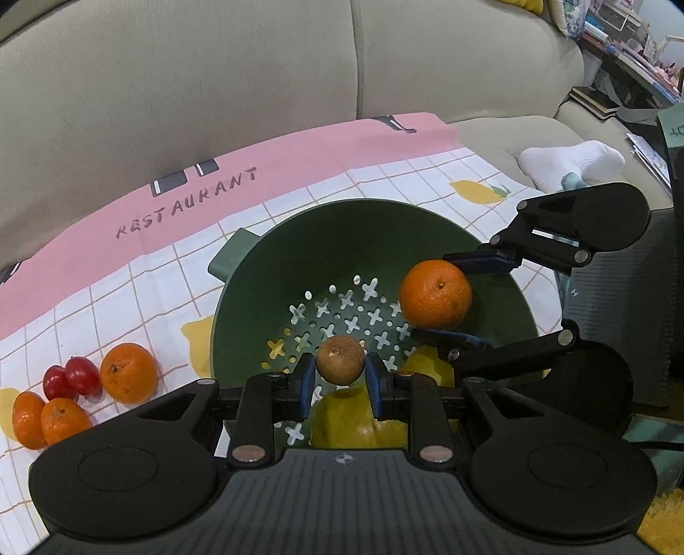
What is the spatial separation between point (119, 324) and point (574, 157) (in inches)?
25.00

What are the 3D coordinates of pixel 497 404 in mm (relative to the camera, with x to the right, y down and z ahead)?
(46, 36, 84)

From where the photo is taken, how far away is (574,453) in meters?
0.050

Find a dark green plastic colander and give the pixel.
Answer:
(274,256)

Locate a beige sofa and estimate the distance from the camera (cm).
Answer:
(214,86), 30.1 cm

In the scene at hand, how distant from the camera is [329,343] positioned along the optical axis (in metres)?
0.156

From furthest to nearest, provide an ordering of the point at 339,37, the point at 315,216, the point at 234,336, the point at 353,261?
the point at 339,37 → the point at 353,261 → the point at 315,216 → the point at 234,336

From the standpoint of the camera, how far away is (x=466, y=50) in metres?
0.442

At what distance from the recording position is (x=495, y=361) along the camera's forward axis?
0.133m

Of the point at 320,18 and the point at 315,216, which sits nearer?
the point at 315,216

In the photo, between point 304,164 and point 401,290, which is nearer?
point 401,290

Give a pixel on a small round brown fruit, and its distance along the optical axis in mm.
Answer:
(340, 360), 148 mm

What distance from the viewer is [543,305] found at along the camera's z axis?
268mm

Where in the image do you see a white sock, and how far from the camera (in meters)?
[569, 165], 0.385 meters

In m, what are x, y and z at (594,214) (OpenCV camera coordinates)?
(0.123, -0.035, 0.119)

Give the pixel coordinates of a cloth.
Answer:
(128, 290)

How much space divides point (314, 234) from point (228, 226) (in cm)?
12.2

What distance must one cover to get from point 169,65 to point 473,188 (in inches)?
15.88

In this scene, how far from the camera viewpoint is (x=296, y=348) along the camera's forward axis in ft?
0.775

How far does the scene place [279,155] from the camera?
0.351m

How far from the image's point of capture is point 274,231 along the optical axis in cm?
18.0

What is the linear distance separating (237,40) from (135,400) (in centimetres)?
38.7
